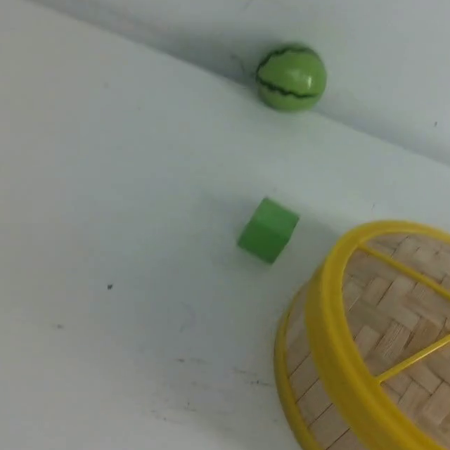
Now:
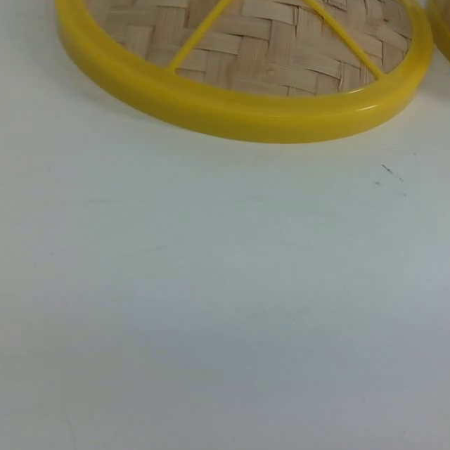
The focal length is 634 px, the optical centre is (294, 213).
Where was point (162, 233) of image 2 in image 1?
out of view
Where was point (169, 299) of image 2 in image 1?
out of view
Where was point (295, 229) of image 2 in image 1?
out of view
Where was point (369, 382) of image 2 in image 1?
out of view
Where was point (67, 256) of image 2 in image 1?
out of view
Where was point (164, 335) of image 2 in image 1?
out of view
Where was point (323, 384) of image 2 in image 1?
out of view
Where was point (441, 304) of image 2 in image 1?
out of view
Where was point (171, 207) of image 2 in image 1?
out of view
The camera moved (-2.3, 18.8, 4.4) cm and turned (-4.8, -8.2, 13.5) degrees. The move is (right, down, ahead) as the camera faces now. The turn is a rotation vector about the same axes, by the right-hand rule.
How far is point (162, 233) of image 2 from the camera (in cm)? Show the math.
Same point in image 1: out of view, so can't triangulate
Depth by eye ≈ 26.8 cm
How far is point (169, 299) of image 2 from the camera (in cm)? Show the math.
Same point in image 1: out of view, so can't triangulate
Depth by eye ≈ 24.6 cm
